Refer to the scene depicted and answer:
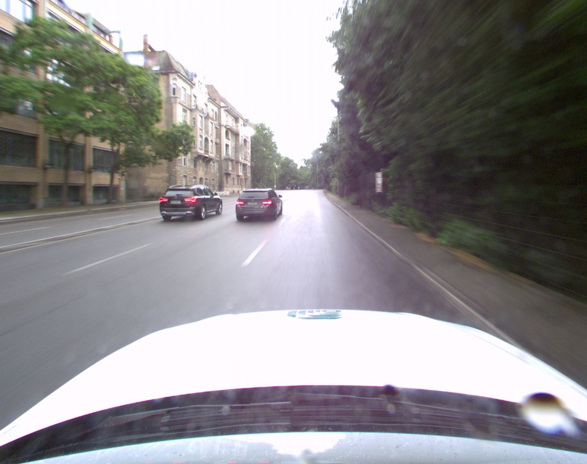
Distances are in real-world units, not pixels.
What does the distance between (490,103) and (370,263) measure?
3738mm

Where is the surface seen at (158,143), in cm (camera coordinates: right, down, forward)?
(-1489, -977, 3643)

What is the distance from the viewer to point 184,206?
46.7ft

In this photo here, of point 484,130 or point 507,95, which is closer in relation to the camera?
point 507,95

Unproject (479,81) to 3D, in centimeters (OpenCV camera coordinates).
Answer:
(223, -177, 363)

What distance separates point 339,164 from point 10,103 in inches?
823

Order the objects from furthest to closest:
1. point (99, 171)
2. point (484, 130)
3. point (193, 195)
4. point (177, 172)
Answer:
point (177, 172) → point (99, 171) → point (193, 195) → point (484, 130)

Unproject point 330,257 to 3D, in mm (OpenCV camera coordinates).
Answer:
(822, 504, 7101)

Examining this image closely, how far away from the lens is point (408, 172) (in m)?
7.65

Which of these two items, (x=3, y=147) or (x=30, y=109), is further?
(x=3, y=147)

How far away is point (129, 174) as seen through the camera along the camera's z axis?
48.3m

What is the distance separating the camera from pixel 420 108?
17.4 feet

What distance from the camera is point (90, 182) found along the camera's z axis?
3700 cm

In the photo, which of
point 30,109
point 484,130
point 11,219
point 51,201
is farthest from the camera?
point 51,201

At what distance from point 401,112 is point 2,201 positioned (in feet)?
111

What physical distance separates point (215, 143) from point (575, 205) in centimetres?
6458

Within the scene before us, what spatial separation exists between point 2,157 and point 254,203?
2672 centimetres

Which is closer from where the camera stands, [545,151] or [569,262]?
[545,151]

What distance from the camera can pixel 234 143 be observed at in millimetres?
77376

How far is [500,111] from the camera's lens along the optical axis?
3.29 meters

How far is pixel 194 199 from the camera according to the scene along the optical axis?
14574 mm

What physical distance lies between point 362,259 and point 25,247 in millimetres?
8738

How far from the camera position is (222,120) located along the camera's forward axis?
6879 centimetres
